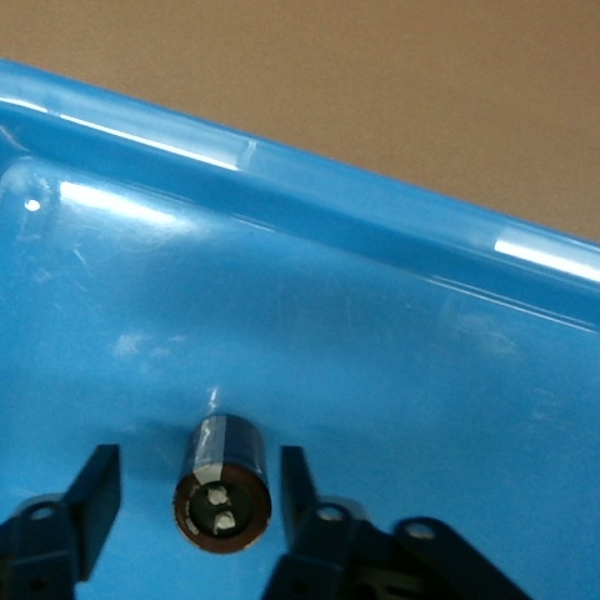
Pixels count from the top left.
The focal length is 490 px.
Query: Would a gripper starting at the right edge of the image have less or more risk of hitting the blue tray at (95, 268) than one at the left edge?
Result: less
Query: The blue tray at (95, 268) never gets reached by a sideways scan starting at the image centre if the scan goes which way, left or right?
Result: right
